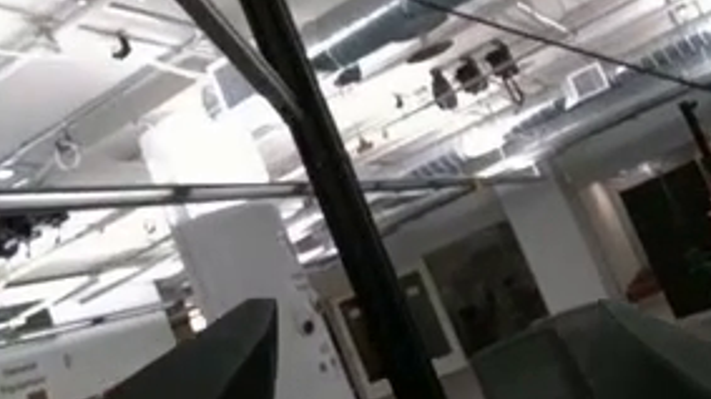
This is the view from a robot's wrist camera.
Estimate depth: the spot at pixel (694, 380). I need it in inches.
Depth: 3.1 inches.
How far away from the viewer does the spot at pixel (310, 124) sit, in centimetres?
About 78.0 centimetres from the camera.
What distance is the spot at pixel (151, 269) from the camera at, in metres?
The camera is 5.435 metres from the spot at pixel (151, 269).
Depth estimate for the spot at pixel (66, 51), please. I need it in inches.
Close to 147.1 inches.
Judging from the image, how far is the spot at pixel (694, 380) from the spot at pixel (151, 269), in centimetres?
Around 555.0 centimetres.
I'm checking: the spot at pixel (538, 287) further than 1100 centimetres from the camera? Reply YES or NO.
NO
